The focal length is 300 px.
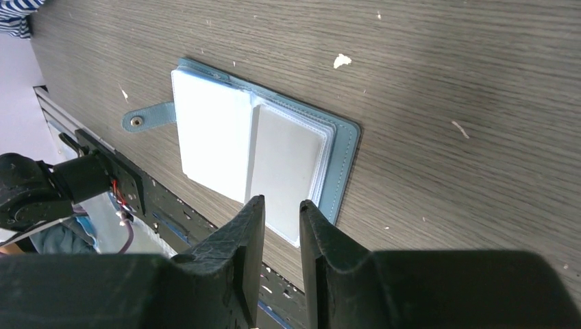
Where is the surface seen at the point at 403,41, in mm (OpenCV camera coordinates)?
(51, -55, 128)

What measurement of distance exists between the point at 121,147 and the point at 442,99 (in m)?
0.403

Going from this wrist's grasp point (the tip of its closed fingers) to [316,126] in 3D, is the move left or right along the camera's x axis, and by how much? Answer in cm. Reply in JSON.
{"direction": "right", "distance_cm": 2.0}

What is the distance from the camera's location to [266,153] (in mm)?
198

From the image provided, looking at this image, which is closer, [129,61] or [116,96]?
[129,61]

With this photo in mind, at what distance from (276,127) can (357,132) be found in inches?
2.02

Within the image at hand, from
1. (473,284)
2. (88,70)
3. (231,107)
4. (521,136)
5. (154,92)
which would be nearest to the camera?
(473,284)

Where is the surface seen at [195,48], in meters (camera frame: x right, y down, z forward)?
(-0.068, -0.090, 0.221)

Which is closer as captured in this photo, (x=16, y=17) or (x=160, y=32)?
(x=160, y=32)

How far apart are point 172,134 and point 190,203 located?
0.081 metres

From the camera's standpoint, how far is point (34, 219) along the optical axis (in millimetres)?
363

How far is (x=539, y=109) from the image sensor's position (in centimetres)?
10.7

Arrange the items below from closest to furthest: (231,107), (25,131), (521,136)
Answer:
1. (521,136)
2. (231,107)
3. (25,131)

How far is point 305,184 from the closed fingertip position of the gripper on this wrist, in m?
0.040

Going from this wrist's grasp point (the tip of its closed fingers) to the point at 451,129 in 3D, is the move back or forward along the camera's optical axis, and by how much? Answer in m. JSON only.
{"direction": "back", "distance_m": 0.021}

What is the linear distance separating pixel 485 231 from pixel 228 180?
6.85 inches

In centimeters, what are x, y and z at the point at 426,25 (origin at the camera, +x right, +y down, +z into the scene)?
(5.7, -5.9, 12.0)

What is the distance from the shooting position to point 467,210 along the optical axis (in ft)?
0.451

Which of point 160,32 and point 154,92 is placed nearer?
point 160,32

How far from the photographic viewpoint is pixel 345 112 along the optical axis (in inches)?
6.28

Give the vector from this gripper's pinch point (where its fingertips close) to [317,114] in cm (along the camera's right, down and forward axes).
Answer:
(2.0, -4.9, 1.8)

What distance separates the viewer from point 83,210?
72.1cm

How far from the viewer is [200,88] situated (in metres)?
0.210

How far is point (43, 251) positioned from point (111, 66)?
73.0cm

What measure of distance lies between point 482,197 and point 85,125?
542 mm

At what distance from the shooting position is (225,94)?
0.201 meters

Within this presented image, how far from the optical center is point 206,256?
0.246ft
